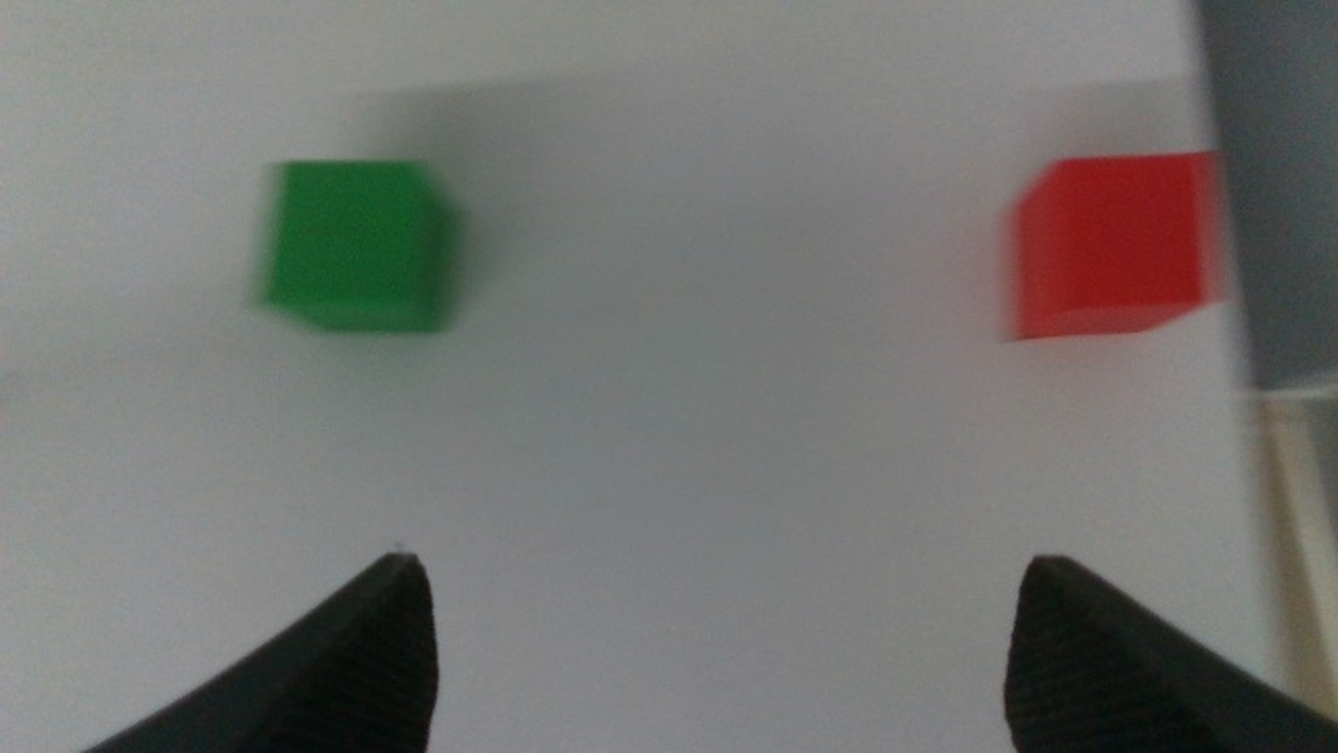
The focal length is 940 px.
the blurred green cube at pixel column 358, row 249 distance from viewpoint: 12.5 inches
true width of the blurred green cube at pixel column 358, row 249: 2.7 inches
